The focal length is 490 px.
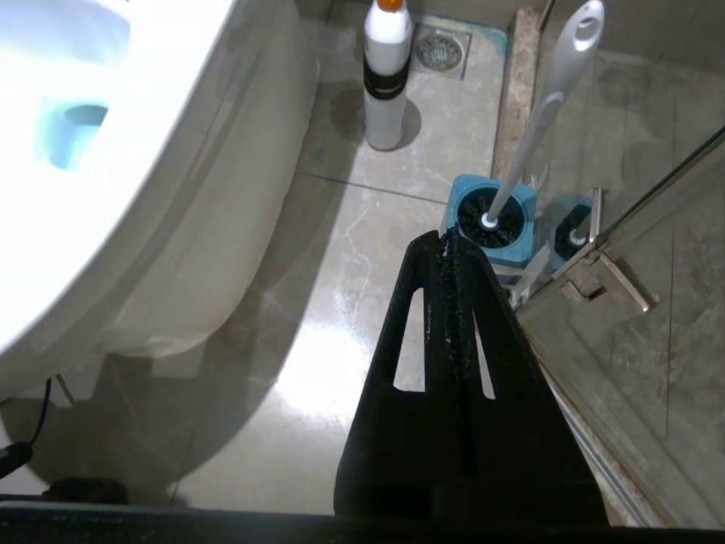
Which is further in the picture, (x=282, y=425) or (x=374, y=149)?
(x=374, y=149)

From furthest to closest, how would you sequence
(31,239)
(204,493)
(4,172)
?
(204,493), (4,172), (31,239)

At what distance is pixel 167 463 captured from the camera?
2.135 ft

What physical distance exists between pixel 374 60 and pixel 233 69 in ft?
0.856

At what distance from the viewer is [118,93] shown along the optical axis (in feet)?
1.091

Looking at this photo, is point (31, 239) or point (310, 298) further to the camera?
point (310, 298)

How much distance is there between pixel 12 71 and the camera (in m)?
0.498

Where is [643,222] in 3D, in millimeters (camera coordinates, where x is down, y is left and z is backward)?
(-33, -188, -312)

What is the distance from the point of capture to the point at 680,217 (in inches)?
11.21

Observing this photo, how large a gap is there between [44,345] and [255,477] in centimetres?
39.7

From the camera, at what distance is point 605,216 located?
366mm

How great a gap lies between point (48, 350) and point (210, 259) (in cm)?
28.3

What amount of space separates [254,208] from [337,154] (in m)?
0.177

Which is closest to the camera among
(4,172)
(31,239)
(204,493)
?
(31,239)

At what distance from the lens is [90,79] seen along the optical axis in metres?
0.516

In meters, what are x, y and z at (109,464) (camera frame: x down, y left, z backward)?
(0.250, 0.326, -0.654)

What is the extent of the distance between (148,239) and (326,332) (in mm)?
363

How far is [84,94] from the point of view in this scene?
52.8 cm

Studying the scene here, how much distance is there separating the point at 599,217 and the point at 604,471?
1.261 feet

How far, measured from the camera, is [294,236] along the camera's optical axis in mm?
733

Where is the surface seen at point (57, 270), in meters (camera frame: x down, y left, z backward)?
(-0.001, 0.175, -0.293)

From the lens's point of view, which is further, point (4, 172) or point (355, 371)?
point (355, 371)

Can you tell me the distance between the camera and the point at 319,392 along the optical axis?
0.668m
